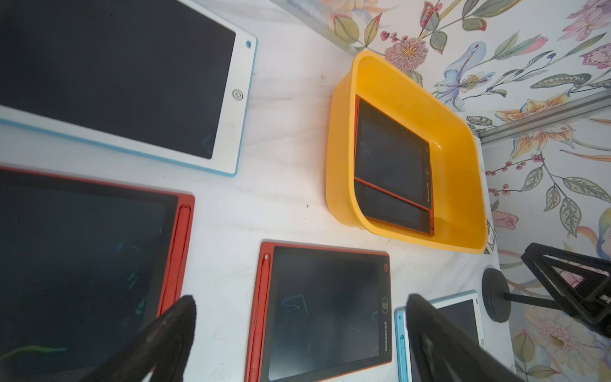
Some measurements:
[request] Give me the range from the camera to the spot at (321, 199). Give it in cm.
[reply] 30.5 cm
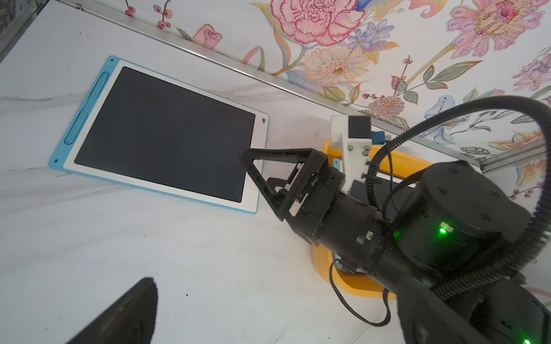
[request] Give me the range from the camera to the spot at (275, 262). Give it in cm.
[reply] 39.6 cm
